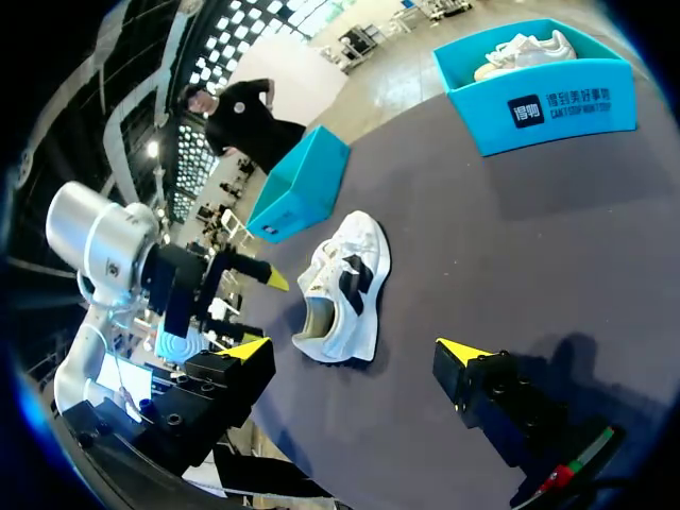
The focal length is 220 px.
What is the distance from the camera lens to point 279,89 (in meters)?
4.23

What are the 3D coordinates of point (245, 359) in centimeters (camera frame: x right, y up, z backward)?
(-4.8, -4.4, -8.4)

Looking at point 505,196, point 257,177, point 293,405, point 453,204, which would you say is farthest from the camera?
point 257,177

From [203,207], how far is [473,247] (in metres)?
7.97

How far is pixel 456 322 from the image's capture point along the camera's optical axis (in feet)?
0.88

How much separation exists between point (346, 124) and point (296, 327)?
3707 millimetres

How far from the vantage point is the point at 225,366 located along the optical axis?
0.07 metres

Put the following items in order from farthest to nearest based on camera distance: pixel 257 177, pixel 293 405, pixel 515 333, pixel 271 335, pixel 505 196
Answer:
1. pixel 257 177
2. pixel 271 335
3. pixel 293 405
4. pixel 505 196
5. pixel 515 333

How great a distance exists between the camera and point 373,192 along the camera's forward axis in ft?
1.67

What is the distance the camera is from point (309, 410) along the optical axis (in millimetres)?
380

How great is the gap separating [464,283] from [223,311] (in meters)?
1.85

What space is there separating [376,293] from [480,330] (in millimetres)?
183

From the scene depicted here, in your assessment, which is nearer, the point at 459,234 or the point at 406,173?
the point at 459,234

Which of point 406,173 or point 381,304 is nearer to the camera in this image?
point 381,304

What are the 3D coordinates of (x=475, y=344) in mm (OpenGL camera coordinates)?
(150, -104, -235)

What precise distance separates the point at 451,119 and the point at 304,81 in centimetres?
585.4

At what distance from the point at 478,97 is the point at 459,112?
4.3 cm

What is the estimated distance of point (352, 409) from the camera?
0.32 m

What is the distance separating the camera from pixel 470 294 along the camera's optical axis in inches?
10.51

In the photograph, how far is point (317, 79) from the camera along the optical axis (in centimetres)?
426.7

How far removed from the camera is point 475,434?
0.18 metres

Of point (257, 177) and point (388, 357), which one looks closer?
point (388, 357)

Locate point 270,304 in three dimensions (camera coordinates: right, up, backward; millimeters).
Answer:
(-275, -141, -681)
